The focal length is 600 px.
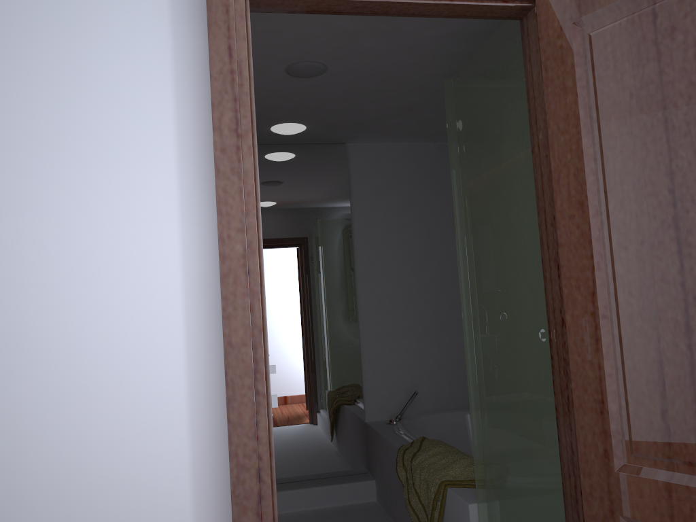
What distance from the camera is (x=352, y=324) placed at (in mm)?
3986

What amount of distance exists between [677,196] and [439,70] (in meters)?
1.94

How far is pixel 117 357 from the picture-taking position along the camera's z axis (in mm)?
1226

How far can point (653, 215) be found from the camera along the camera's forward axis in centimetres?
120

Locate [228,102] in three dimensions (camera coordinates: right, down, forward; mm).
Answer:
(-251, -333, 1263)

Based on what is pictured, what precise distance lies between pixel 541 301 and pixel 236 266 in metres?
0.96

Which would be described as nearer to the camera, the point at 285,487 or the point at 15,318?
the point at 15,318

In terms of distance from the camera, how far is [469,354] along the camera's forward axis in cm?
227

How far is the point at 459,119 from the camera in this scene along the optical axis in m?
2.30

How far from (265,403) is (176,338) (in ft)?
0.75

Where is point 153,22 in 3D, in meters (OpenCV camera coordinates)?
(-0.42, -0.51, 1.30)

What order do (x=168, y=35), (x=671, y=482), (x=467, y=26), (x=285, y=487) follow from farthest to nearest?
(x=285, y=487)
(x=467, y=26)
(x=168, y=35)
(x=671, y=482)

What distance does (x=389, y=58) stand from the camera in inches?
108

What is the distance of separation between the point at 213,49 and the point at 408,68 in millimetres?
1775

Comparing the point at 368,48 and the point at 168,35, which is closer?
the point at 168,35

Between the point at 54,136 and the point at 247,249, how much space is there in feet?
1.51

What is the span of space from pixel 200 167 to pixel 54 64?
1.19 feet

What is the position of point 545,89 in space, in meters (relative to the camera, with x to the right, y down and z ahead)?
(0.46, -0.40, 1.40)

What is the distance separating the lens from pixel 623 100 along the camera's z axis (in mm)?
1251

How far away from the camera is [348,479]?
382cm

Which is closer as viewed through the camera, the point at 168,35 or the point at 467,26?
the point at 168,35

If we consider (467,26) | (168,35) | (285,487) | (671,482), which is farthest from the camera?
(285,487)

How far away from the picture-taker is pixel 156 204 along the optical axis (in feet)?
4.16
